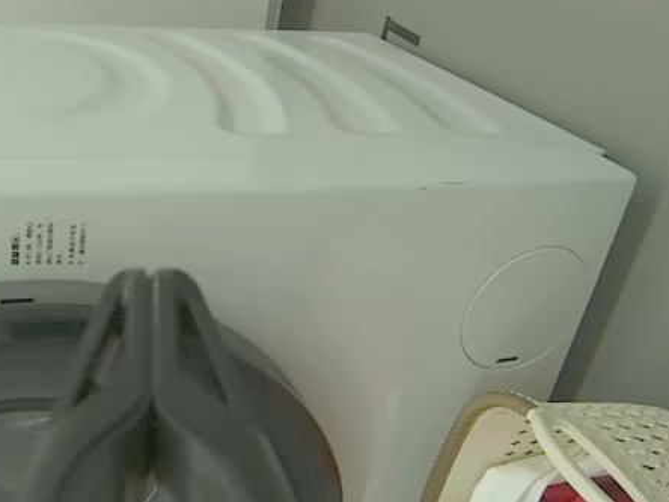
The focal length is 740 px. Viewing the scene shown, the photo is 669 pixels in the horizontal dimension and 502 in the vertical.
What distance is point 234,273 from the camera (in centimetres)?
34.9

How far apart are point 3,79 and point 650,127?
14.11 inches

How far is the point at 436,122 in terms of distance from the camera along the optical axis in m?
0.445

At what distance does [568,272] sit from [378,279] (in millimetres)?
115

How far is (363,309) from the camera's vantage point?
1.298 ft

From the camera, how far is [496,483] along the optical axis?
0.472 meters

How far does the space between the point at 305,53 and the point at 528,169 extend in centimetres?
17.8

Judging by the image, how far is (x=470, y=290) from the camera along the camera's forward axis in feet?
1.385

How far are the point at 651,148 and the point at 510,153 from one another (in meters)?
0.090

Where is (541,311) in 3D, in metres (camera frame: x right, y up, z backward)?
(0.108, -0.033, -0.455)

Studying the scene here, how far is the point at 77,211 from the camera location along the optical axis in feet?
0.977

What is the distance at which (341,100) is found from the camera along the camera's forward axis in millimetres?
445

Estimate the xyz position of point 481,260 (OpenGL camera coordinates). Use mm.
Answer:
(70, -4, -413)

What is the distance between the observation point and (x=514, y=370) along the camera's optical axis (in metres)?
0.474

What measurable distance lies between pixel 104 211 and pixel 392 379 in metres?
0.200

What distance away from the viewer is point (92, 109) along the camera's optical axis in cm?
36.2

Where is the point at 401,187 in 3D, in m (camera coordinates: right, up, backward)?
(0.029, 0.029, -0.367)

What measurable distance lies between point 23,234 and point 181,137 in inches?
3.85
